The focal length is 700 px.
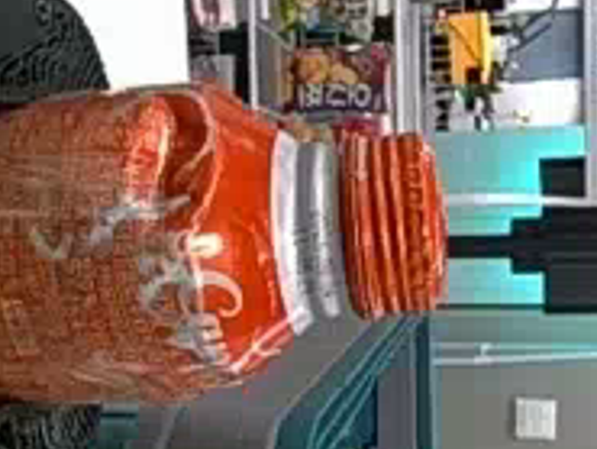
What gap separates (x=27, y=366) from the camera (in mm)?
146

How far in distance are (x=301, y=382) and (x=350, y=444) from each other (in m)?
0.277

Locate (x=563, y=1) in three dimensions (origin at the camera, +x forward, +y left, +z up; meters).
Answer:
(8.482, -3.277, 2.751)

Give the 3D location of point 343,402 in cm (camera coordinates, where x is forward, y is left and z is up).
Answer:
(24.7, -1.7, -6.4)

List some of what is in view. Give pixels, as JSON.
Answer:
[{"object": "orange bottle", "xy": [46, 243]}, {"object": "orange-capped bottle", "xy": [188, 253]}]

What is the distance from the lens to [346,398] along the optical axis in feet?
0.821

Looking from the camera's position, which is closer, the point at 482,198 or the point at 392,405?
the point at 392,405

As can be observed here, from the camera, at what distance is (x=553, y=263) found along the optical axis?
139.8cm

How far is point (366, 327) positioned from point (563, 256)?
1.153m

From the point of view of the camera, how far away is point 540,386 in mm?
2130

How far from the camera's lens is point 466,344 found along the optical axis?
218.9cm

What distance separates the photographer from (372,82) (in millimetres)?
1471

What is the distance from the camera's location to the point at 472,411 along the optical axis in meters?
2.200

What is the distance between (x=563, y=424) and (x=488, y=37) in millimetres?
6662

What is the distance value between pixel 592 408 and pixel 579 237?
971 millimetres

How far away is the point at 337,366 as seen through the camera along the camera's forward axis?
10.80 inches
